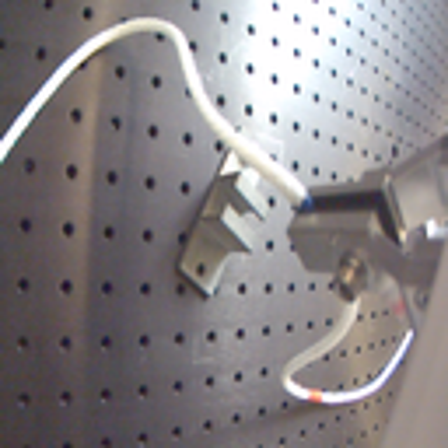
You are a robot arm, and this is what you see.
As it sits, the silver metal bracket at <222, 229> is 2.8 cm tall.
